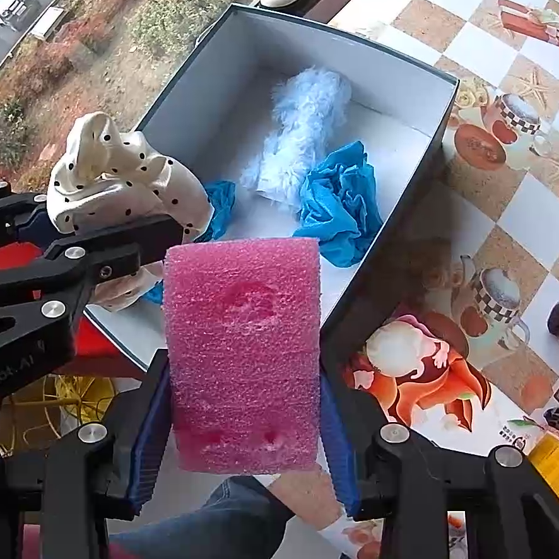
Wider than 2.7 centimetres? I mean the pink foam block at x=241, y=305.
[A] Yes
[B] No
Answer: A
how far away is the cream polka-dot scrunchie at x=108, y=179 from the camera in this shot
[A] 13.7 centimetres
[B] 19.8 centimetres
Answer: A
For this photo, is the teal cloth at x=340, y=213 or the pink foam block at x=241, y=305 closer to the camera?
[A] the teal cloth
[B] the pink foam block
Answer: B
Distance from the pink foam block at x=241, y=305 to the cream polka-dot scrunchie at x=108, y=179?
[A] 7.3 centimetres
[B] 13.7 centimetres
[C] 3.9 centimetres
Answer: A
